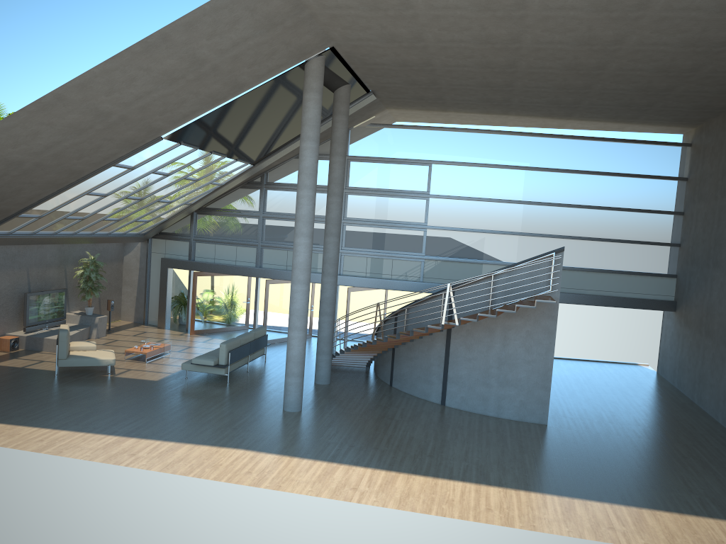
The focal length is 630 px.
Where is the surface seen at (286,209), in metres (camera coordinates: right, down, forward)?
(-2.29, -1.88, 18.86)

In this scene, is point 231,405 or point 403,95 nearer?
point 231,405

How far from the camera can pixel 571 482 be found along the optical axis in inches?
388

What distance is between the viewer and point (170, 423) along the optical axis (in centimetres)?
1125

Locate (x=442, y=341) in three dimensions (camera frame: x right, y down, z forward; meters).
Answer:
(1.72, 1.50, 13.67)

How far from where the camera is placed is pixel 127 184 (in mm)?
14435

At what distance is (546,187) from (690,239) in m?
4.02

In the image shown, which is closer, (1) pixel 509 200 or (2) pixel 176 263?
(1) pixel 509 200

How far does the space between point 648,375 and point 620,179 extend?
578 cm

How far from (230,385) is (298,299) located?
10.4 ft

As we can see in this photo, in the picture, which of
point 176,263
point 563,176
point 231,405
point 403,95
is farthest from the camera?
point 176,263

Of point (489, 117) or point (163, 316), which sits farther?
point (163, 316)

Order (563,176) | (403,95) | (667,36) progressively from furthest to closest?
(563,176)
(403,95)
(667,36)

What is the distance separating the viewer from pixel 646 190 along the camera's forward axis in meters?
17.8

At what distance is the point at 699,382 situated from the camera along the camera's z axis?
15.4 m

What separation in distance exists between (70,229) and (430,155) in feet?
32.3

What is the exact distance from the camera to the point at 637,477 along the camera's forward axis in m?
10.3

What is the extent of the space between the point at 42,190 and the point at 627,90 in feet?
41.0

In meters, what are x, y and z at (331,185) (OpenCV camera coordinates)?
(-0.72, -1.97, 14.39)

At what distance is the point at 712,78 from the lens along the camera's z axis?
1226 cm

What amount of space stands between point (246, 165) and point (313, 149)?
216 inches

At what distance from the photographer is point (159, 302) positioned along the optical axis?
2019cm

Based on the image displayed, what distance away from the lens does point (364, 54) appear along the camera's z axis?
12.4m
